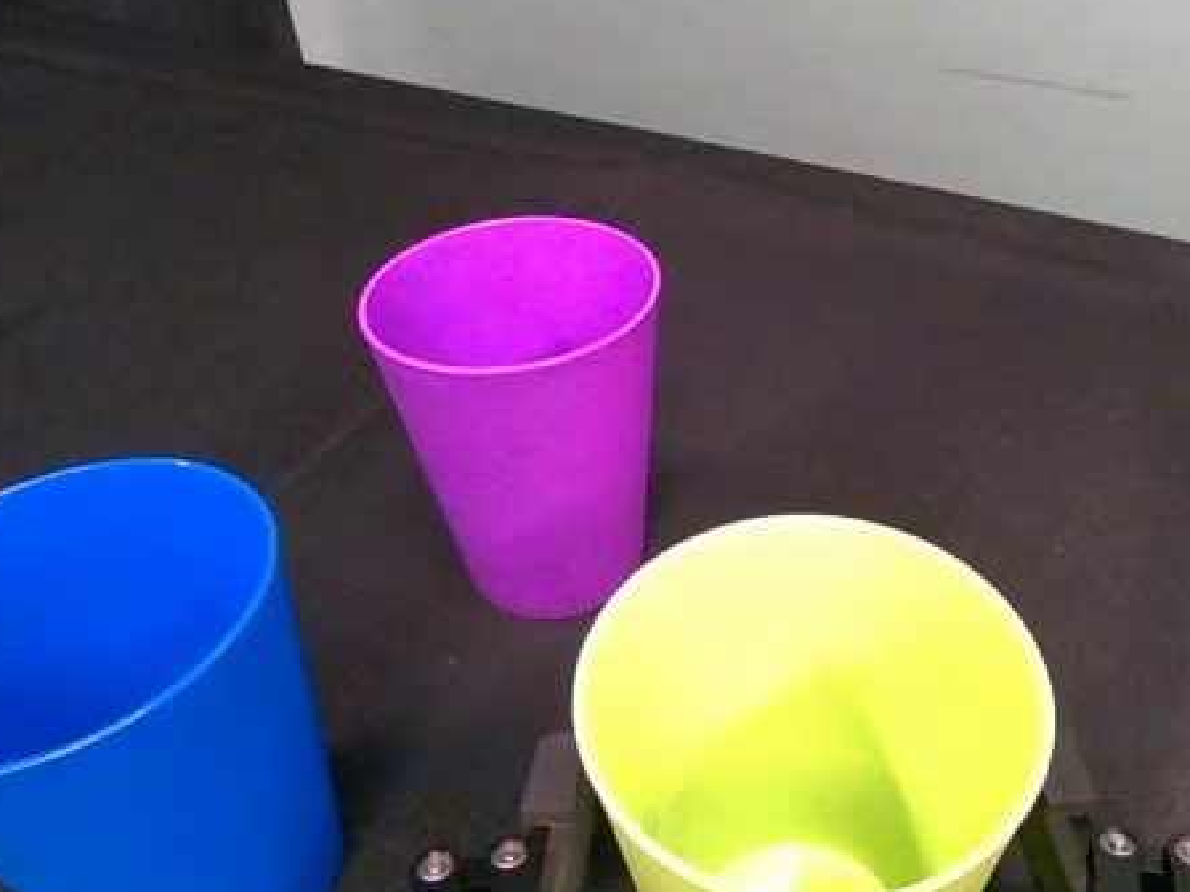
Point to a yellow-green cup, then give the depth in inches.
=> (811, 742), 7.0 inches
